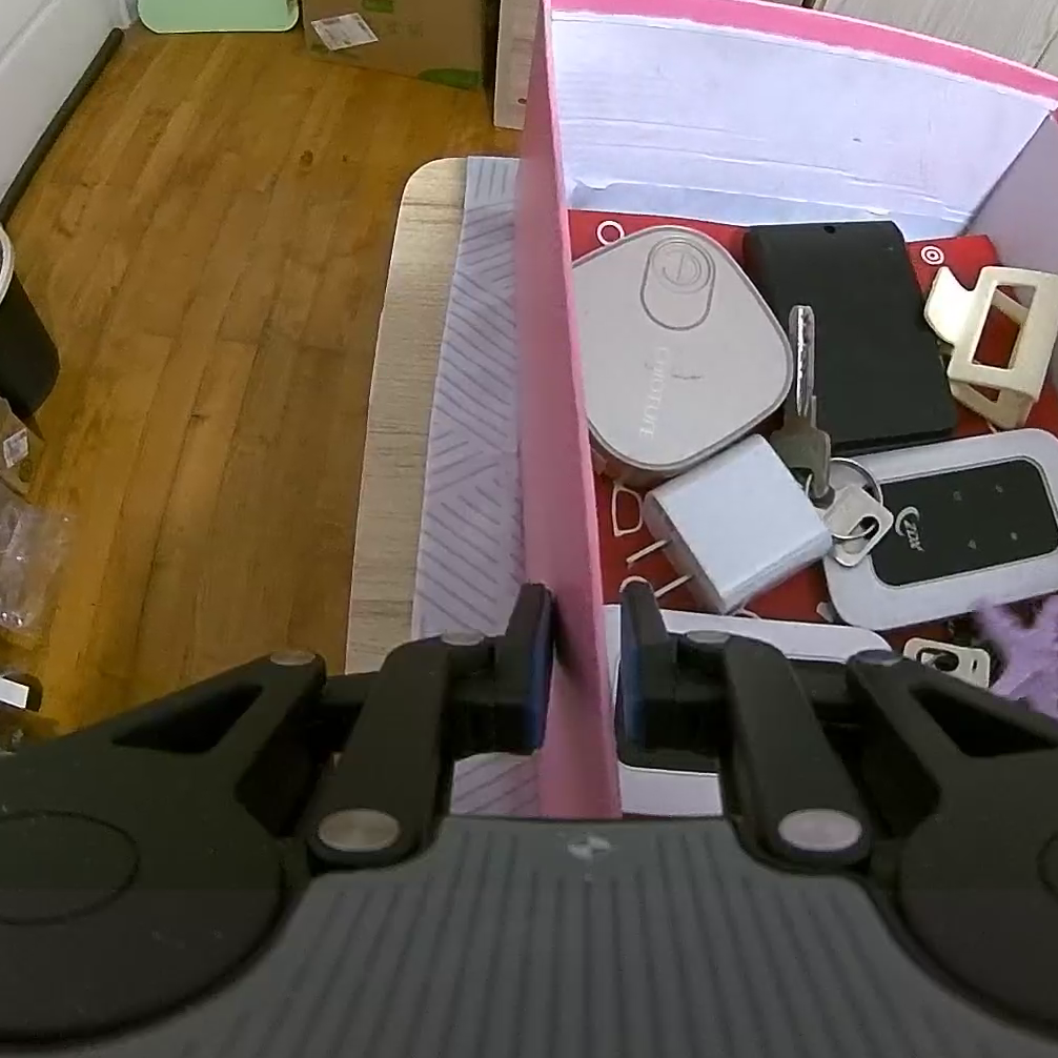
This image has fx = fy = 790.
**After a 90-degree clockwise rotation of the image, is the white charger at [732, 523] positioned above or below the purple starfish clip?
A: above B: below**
A

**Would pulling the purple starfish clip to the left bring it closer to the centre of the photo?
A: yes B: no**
A

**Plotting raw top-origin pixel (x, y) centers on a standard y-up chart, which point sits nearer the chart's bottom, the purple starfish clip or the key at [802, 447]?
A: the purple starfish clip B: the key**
B

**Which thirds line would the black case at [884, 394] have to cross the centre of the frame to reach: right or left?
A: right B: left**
B

